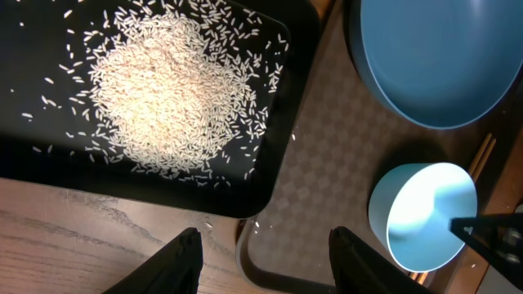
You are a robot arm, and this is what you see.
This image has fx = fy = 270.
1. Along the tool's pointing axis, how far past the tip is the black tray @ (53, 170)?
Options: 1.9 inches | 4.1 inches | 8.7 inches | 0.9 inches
4.1 inches
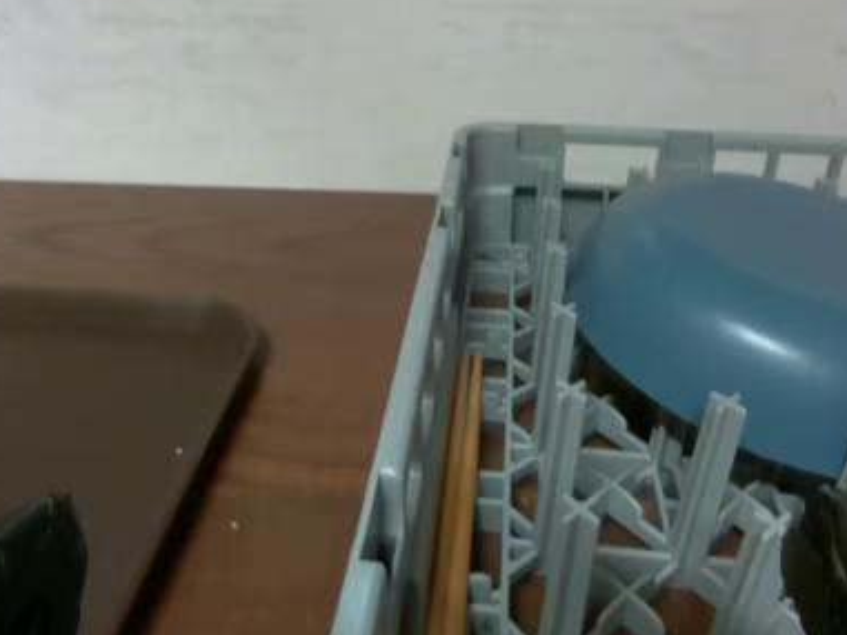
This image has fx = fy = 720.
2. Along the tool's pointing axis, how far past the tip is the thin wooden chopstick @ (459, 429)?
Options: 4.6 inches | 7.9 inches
7.9 inches
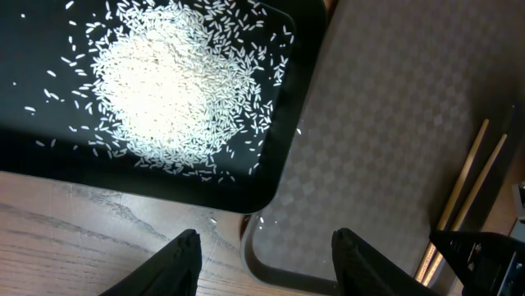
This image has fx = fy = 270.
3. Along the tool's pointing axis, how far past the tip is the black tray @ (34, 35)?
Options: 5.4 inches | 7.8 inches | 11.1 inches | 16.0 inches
5.4 inches
